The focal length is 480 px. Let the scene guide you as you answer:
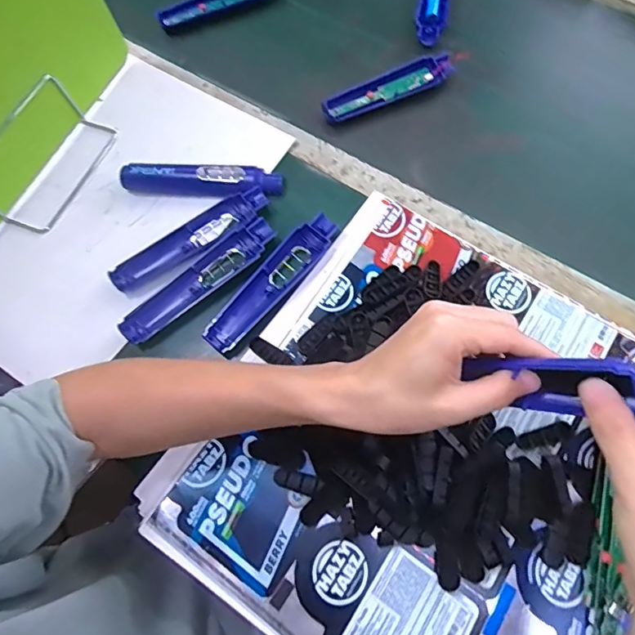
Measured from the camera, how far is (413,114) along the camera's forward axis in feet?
1.85

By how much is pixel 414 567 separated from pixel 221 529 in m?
0.16

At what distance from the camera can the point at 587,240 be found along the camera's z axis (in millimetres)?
510

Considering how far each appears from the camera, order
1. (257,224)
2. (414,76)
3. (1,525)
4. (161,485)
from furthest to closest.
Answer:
(414,76), (257,224), (161,485), (1,525)

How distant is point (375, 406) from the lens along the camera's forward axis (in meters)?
0.30

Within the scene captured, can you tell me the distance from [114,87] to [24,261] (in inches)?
9.53

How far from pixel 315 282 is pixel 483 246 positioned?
0.18 m

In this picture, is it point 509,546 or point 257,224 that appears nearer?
point 509,546

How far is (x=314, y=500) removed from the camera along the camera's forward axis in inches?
15.90

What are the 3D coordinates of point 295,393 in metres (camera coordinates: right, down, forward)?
(-0.013, 0.049, 0.324)

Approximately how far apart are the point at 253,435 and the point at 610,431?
284 millimetres

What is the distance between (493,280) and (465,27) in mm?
350

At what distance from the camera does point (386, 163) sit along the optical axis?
1.811 feet

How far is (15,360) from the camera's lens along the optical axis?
499mm

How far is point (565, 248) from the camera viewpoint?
1.679ft

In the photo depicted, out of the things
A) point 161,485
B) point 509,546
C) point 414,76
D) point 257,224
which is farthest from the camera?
point 414,76

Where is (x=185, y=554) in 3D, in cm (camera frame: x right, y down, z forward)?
(-10.4, 18.8, 41.6)

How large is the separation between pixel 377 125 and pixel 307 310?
0.845ft

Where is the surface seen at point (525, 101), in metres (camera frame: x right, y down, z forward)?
(0.254, -0.264, 0.553)

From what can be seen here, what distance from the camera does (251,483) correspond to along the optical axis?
428 mm

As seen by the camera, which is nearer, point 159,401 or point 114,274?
point 159,401

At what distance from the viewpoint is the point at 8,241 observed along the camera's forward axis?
1.786 ft

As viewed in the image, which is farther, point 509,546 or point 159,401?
point 509,546
